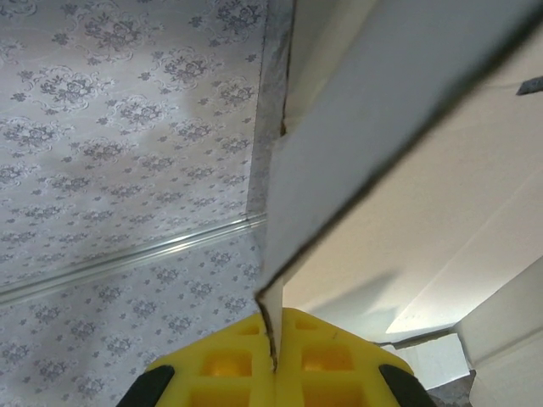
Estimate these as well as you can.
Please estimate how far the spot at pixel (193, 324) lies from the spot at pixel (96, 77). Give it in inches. ~21.8 inches
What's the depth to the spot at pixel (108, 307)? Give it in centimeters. ~72.9 centimeters
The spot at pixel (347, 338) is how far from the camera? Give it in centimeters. ~7.4 centimeters
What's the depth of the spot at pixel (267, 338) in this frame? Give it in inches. ~2.9 inches
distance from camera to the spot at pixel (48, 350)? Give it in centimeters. ~67.9 centimeters
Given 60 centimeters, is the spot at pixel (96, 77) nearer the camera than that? yes
